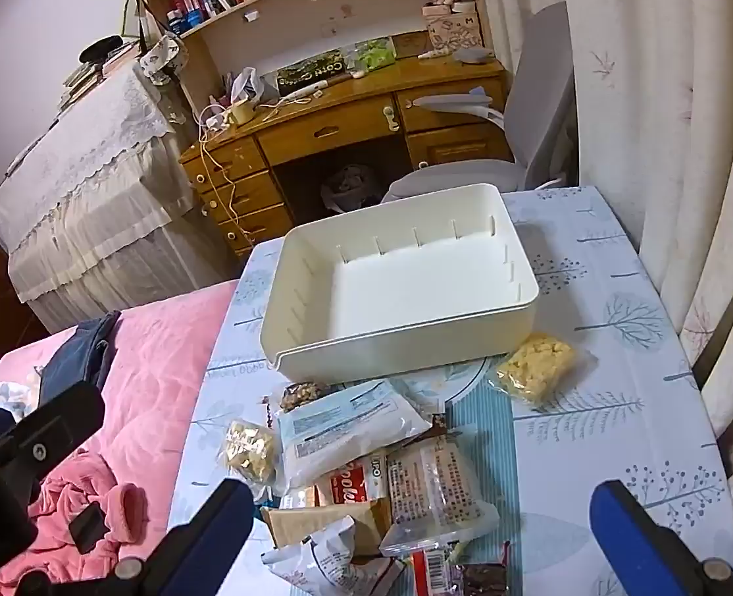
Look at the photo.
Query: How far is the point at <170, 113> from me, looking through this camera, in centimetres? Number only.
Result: 140.7
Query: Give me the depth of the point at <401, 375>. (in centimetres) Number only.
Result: 47.4
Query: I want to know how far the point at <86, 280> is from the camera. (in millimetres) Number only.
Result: 1681
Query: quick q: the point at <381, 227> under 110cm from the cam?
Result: yes
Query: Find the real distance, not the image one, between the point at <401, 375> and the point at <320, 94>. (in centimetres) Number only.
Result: 118.2
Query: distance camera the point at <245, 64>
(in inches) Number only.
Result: 62.4
